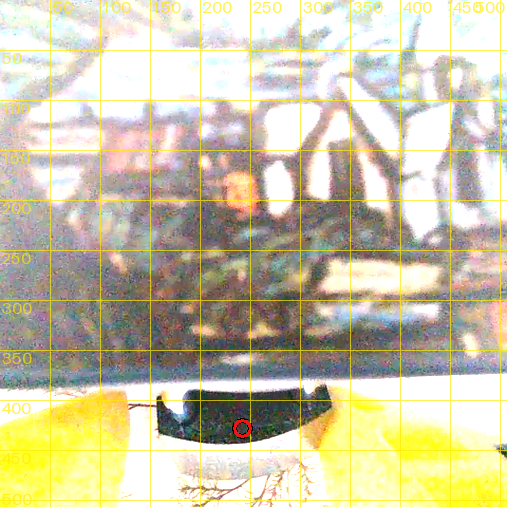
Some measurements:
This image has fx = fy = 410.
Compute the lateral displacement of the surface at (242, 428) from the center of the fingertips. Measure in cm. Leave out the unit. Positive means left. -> -0.3
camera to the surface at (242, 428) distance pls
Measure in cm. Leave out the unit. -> 7.2
